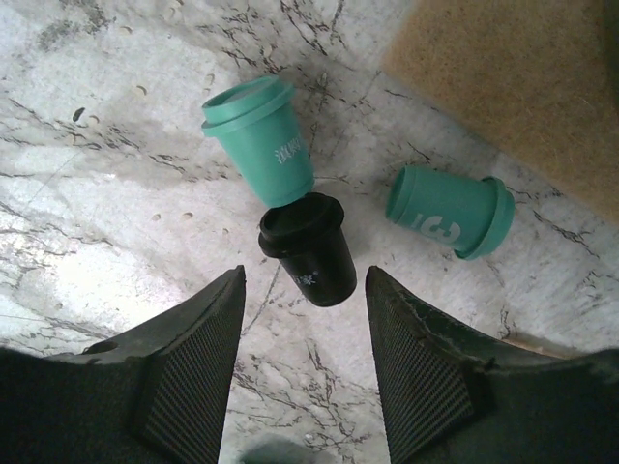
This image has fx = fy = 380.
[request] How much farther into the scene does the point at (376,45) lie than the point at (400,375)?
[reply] Depth difference is 53 millimeters.
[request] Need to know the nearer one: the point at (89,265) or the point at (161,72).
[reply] The point at (161,72) is nearer.
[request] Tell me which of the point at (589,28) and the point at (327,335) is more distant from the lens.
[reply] The point at (327,335) is further away.
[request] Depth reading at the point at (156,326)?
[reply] Estimated at 88 millimeters.
